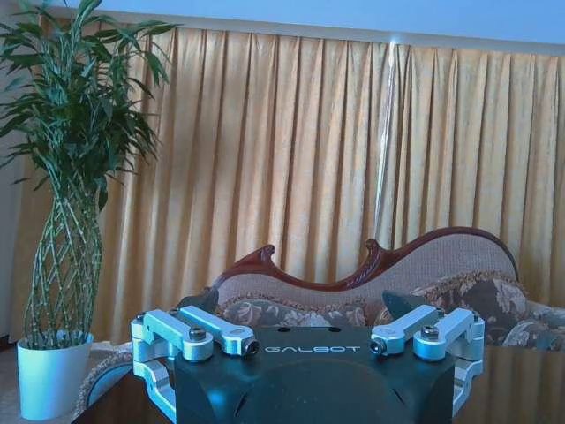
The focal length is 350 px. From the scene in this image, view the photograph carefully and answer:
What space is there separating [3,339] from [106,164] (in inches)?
63.99

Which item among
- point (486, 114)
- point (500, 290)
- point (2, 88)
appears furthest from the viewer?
point (486, 114)

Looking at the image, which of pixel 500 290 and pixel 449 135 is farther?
pixel 449 135

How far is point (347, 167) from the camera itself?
2445 mm

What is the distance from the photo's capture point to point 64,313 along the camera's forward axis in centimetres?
176.0

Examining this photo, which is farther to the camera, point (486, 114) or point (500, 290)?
point (486, 114)

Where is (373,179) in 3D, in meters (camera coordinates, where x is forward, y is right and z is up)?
(2.440, 0.631, 0.259)

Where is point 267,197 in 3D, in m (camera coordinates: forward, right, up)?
(2.465, -0.113, 0.136)

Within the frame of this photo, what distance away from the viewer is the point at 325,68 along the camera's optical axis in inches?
97.40

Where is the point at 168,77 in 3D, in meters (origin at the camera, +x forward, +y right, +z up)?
(2.464, -0.825, 0.993)

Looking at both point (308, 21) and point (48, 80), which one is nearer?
point (48, 80)

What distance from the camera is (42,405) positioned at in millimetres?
1657

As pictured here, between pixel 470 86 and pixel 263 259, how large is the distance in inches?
77.40

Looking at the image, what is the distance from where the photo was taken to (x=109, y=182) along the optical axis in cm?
244.9

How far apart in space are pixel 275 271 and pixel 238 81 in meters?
1.417

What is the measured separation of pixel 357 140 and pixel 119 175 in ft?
5.560

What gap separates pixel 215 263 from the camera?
2.470 meters

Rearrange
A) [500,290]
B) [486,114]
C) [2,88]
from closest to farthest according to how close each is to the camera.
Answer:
[500,290] < [2,88] < [486,114]

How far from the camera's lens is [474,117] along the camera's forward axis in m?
2.486

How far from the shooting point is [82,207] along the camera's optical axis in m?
1.784

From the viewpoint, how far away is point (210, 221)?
247.5 centimetres

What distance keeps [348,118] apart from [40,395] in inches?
93.86

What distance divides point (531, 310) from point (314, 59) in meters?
2.015
